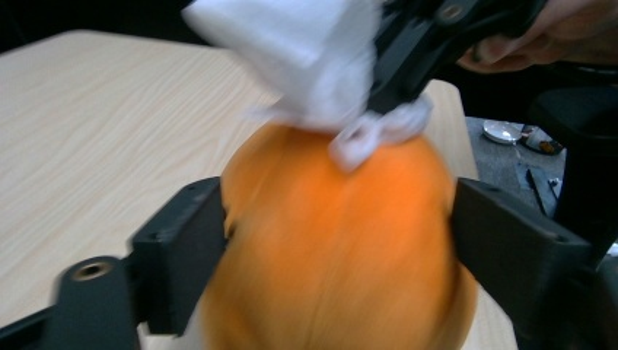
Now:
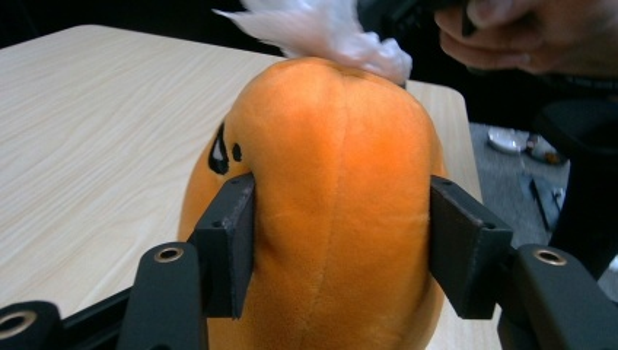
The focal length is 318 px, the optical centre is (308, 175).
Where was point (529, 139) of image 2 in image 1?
[524, 129]
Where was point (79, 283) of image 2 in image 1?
hidden
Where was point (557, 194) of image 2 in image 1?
[553, 183]
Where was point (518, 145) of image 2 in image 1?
[512, 135]
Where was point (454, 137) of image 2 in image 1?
[450, 130]
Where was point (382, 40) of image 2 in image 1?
moved
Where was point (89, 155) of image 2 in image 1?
[85, 162]
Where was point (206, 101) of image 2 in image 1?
[201, 103]
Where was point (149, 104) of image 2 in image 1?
[143, 109]
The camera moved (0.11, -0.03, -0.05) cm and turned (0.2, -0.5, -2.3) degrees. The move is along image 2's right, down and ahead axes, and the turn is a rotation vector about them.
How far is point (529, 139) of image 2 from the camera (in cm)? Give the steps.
In image 1: (524, 129)
Lens distortion: small
Corrected for the turn = (524, 129) rotated by (-0.2, 0.5, 2.3) degrees = (530, 139)
Parallax in x = 530 − 529 = 1 px, too small to triangulate
Depth ≈ 155.0 cm
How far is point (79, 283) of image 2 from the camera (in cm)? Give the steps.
In image 1: hidden, so can't triangulate
Depth ≈ 18.1 cm
